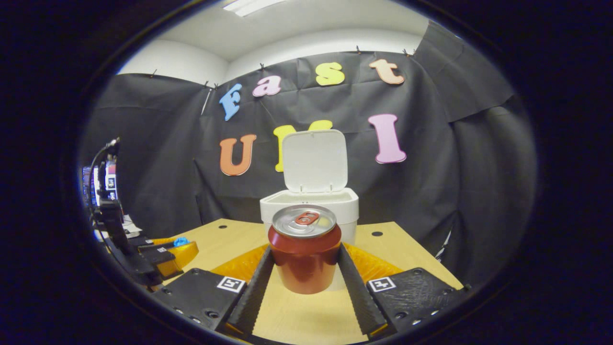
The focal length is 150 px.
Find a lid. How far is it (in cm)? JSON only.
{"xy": [313, 147], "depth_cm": 44.8}
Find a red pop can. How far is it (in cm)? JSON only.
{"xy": [305, 230], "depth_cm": 10.6}
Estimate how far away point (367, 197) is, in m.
0.762
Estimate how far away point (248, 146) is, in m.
0.925
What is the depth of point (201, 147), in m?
0.991
